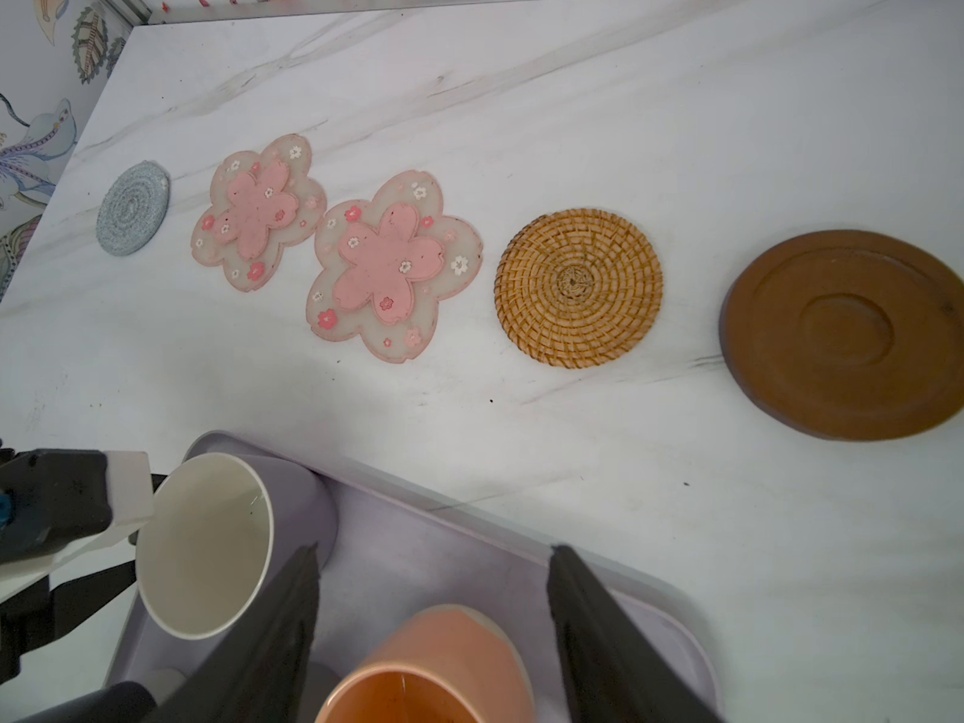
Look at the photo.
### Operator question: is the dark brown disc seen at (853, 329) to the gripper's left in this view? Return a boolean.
False

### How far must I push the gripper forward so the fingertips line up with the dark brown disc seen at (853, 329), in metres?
It's 0.138 m.

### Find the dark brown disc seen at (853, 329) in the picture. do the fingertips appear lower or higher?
In the picture, the fingertips appear lower than the dark brown disc seen at (853, 329).

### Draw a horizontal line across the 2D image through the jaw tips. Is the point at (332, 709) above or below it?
The point at (332, 709) appears below the jaw tips in the 2D image.

